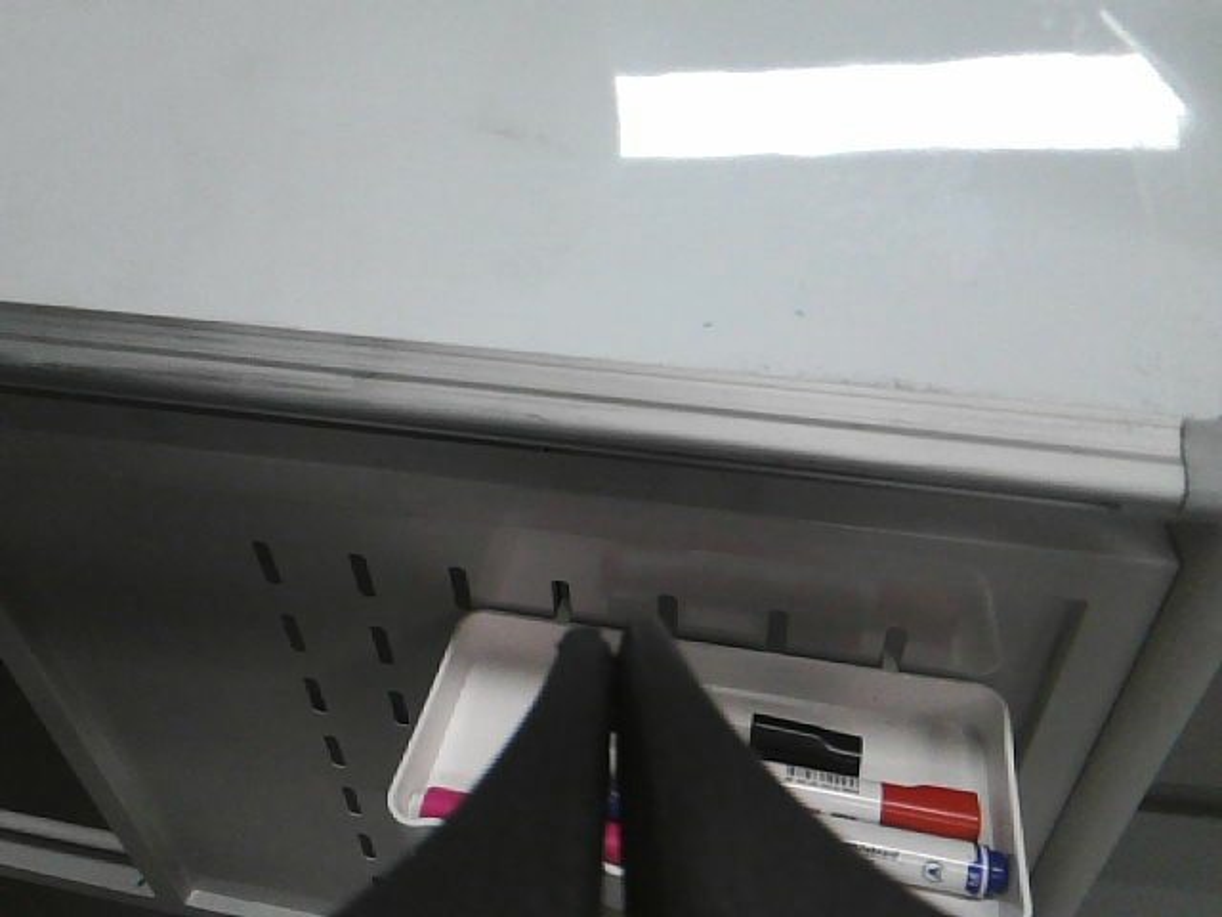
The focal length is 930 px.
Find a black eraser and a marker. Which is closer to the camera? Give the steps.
Black eraser: at (778, 740), depth ≈ 32.4 cm
Marker: at (936, 864), depth ≈ 29.3 cm
Comparison: 29.3 < 32.4
Answer: marker
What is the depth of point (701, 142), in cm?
23.7
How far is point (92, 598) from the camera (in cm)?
39.4
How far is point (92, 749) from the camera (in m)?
0.471
